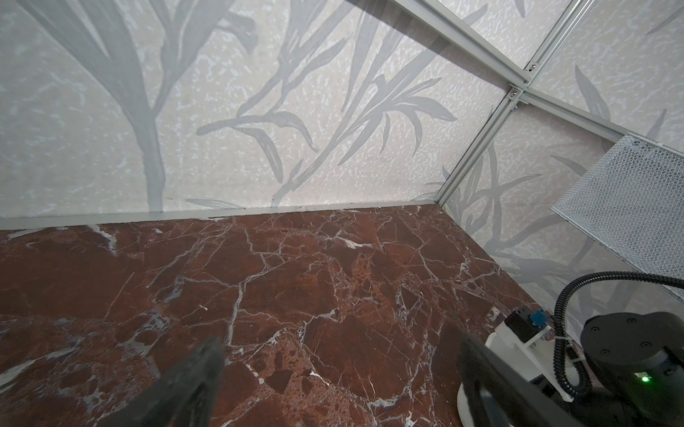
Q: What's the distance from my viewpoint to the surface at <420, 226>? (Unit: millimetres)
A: Approximately 661 millimetres.
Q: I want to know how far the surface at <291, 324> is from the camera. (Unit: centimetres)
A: The depth is 33.4 centimetres.
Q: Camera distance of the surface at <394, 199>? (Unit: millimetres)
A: 746 millimetres from the camera.
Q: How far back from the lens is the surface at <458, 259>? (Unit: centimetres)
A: Roughly 61.5 centimetres.
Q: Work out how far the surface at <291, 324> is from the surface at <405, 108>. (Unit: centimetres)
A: Straight line: 47.1 centimetres.
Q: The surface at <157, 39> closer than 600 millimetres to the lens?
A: yes
